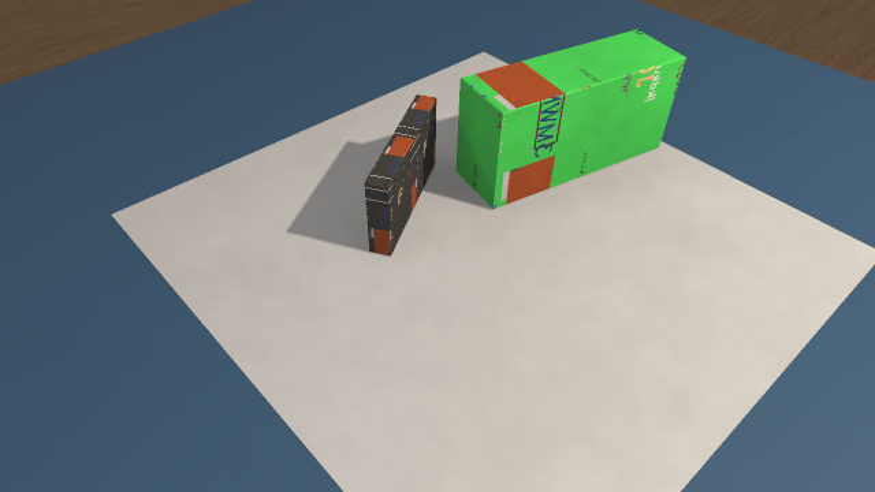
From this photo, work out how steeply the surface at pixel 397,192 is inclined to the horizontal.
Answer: 90°
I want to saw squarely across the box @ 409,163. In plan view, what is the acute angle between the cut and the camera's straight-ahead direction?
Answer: 74°
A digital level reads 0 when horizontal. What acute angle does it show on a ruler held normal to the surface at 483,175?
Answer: 0°
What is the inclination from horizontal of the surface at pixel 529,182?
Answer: 90°
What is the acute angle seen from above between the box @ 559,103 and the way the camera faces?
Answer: 59°
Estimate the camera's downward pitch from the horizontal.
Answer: 44°
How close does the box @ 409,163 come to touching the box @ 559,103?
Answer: 18 mm
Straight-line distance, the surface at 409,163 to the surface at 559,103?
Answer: 113 mm
